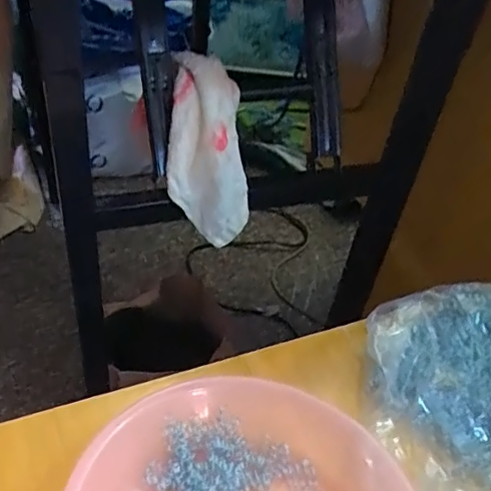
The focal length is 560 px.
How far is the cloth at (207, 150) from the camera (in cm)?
53.5
